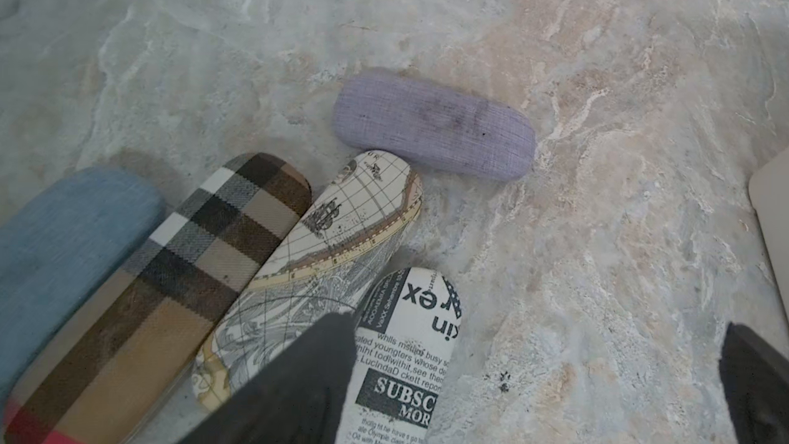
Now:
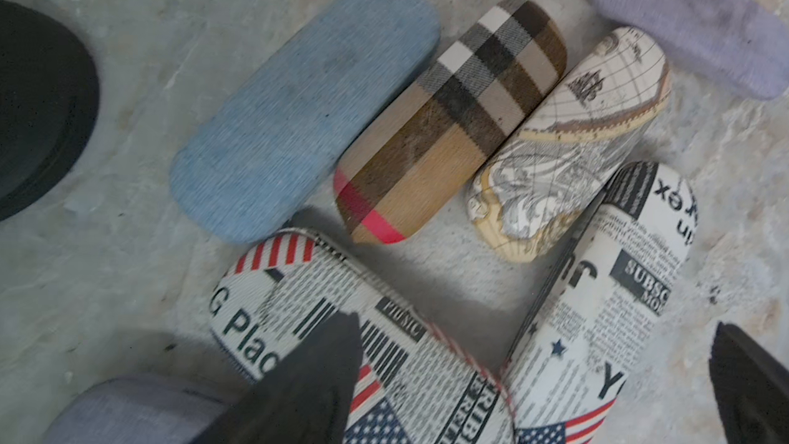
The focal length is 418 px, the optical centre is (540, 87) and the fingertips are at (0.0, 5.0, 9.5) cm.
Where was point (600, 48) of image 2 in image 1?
[338, 177]
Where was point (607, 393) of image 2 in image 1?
out of view
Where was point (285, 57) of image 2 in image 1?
out of view
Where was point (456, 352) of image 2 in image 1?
out of view
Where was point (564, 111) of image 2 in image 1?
[297, 248]
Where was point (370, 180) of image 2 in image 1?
[49, 396]
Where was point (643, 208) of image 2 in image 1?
[391, 318]
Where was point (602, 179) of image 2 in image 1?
[351, 303]
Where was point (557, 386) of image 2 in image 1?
out of view
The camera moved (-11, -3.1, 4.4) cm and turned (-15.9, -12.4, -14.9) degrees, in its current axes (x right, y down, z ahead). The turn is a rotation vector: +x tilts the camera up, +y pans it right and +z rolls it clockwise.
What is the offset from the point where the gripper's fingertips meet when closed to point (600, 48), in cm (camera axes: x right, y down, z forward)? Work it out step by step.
In image 1: (338, 177)
Lens distortion: small
With the camera's turn undone = (338, 177) rotated by (15.9, 12.4, 14.9) degrees = (440, 19)
Shift in x = 440 - 600 = -160 px
Pixels from centre = 440 - 540 = -100 px
Depth = (focal length × move right - pixels from centre × move ahead) / shift = (418 × (-11) - (-100) × 4.4) / (-160) = (-4598 - (-440)) / (-160) = -4158 / (-160) = 26.0 cm
Right of the camera = (x - centre x) × depth / focal length = (600 - 540) × 26.0 / 418 = 3.7 cm
Down from the camera = (y - centre y) × depth / focal length = (48 - 87) × 26.0 / 418 = -2.4 cm
Offset = (right, down, depth) - fingertips = (3.7, -2.4, 26.0) - (0.0, 5.0, 9.5) = (3.7, -7.4, 16.5) cm
Between the fingers? no
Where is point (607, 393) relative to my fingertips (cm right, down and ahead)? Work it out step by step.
In image 1: out of view, so can't triangulate
Estimated depth ≈ 21.5 cm
Right of the camera ≈ 3.5 cm
Down from the camera ≈ 14.7 cm
Offset = (right, down, depth) - fingertips = (3.5, 14.7, 21.5) - (0.0, 5.0, 9.5) = (3.5, 9.7, 12.0) cm
Between the fingers? no
